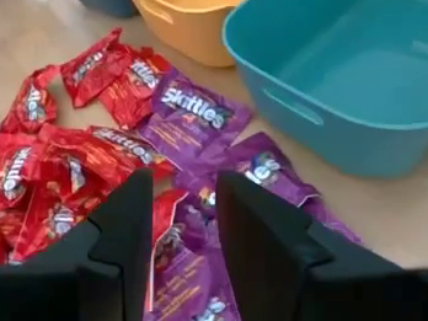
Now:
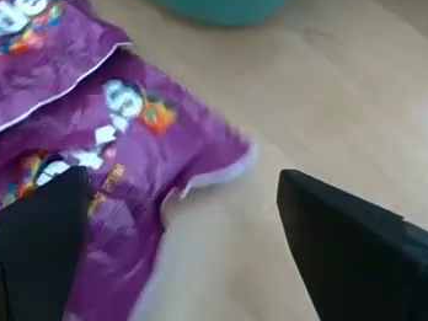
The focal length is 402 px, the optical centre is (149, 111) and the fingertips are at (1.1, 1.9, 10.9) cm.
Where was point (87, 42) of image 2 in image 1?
[291, 194]
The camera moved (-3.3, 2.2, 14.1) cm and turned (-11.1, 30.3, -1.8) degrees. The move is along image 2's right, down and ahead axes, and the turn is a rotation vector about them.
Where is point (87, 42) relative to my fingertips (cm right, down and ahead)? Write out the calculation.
In image 1: (291, 194)
Lens distortion: small
Without the rotation = (291, 194) rotated by (11.1, -30.3, 1.8) degrees = (69, 112)
Shift in y = 112 - 42 = 70 px
Pixels from centre = 112 - 111 = 1 px
Depth = (focal length * move down - pixels from centre * move ahead) / shift = (402 * 2.2 - 1 * 14.1) / 70 = (884.4 - 14.1) / 70 = 870.3 / 70 = 12.4 cm
Right of the camera = (x - centre x) * depth / focal length = (87 - 149) * 12.4 / 402 = -1.9 cm
Down from the camera = (y - centre y) * depth / focal length = (42 - 111) * 12.4 / 402 = -2.1 cm
From the fingertips = (right, down, depth) - fingertips = (-1.9, -2.1, 12.4) - (1.1, 1.9, 10.9) = (-3.0, -4.0, 1.5) cm
Would closing now pinch that exact spot? no
